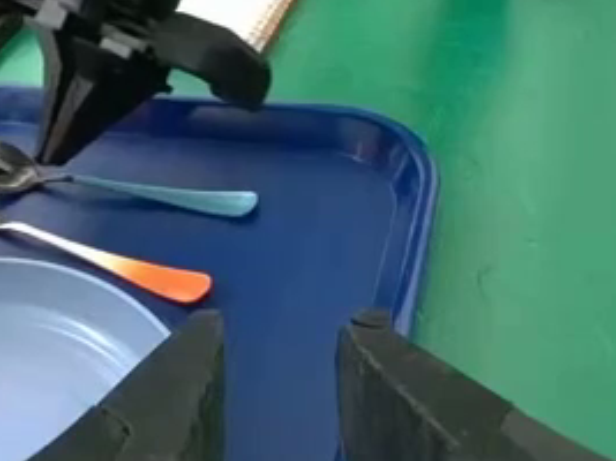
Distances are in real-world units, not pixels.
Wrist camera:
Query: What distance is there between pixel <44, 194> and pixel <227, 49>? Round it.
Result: About 17 cm
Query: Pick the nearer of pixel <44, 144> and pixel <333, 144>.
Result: Pixel <44, 144>
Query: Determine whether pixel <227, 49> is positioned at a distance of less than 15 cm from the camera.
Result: No
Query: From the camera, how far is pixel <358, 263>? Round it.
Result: About 40 cm
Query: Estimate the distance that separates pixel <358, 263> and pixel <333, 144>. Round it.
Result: About 10 cm
